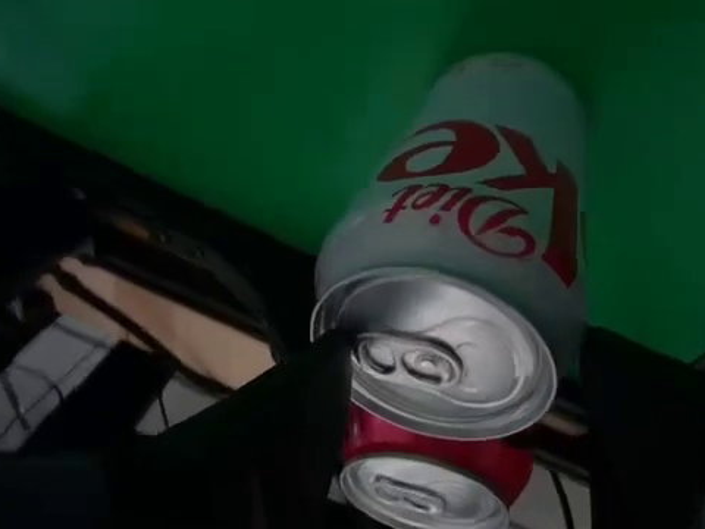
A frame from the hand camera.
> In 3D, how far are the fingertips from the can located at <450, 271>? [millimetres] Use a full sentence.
The gap between the jaw tips and the can located at <450, 271> is about 25 millimeters.
